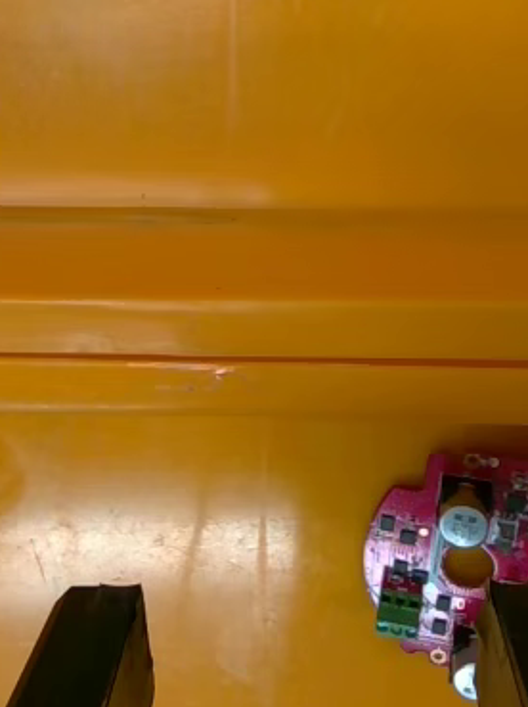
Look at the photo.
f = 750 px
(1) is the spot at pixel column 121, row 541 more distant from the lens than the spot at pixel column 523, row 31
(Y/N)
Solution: Y
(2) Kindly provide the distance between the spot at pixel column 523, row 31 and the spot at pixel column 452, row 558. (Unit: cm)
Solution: 18.0 cm
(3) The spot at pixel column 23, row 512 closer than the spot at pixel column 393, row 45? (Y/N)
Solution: N
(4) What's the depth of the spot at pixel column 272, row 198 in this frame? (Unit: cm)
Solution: 23.0 cm
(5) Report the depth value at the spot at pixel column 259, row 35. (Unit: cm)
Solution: 21.0 cm
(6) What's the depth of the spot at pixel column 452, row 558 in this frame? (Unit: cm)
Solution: 27.5 cm
